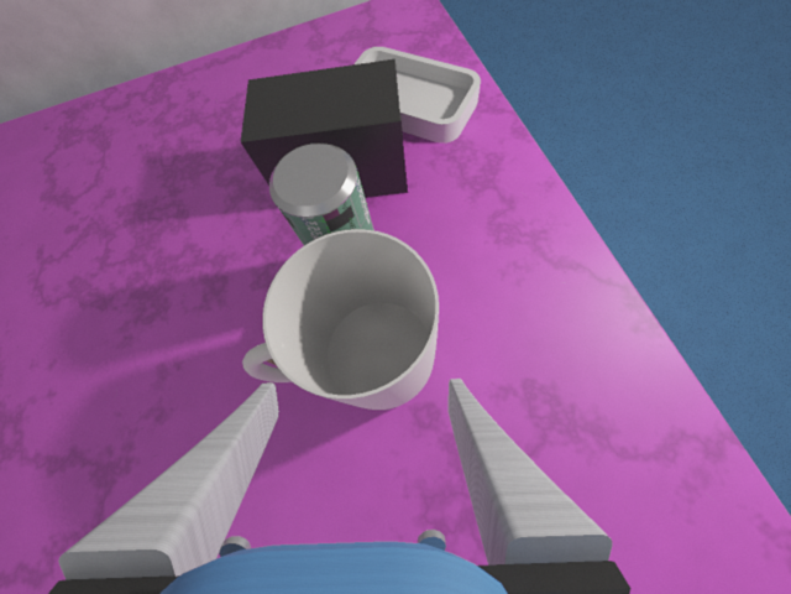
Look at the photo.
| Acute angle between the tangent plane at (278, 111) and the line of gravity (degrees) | 90 |
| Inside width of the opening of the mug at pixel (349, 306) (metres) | 0.09 |
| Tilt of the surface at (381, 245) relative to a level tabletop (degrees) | 90 |
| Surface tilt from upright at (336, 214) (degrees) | 1 |
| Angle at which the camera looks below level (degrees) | 68 |
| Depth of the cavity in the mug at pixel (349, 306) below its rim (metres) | 0.11 |
